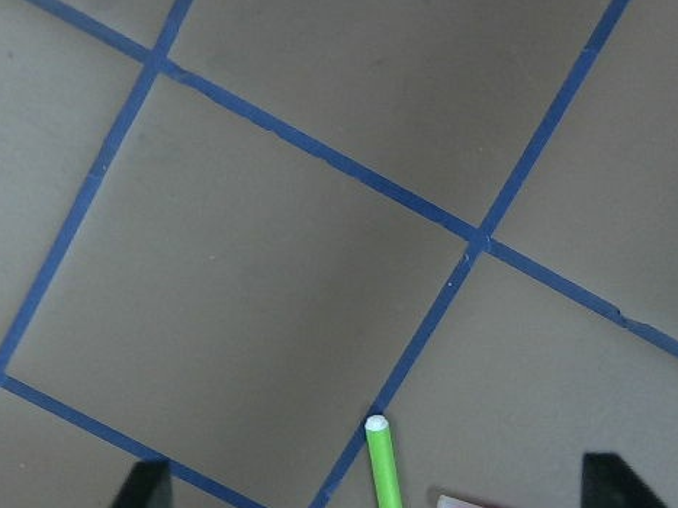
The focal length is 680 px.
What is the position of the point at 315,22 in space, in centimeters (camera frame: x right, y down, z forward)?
(-1.5, -14.5, 41.7)

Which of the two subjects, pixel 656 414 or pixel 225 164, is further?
pixel 656 414

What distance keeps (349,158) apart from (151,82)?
135 mm

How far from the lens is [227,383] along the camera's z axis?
459mm

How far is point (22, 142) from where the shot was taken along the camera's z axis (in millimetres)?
427

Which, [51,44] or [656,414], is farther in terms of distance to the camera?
[656,414]

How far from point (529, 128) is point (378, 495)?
26.4 cm

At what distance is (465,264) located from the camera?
1.467ft

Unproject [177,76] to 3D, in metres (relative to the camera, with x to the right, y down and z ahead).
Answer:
(-0.102, -0.113, 0.422)

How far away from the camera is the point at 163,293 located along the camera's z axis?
44.7 centimetres

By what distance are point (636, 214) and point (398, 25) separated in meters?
0.197

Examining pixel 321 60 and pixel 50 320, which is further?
pixel 50 320

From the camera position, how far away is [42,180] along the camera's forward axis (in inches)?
17.00

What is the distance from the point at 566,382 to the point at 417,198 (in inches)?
6.39

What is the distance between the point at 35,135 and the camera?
0.426 meters

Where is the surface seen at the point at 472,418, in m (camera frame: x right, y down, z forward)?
(0.091, 0.112, 0.467)

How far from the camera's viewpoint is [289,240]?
44.2 centimetres

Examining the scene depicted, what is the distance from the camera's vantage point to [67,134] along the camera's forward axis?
0.427 metres

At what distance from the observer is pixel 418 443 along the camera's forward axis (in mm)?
469

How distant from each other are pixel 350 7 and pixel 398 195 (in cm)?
12.1

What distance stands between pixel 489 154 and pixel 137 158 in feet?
0.745
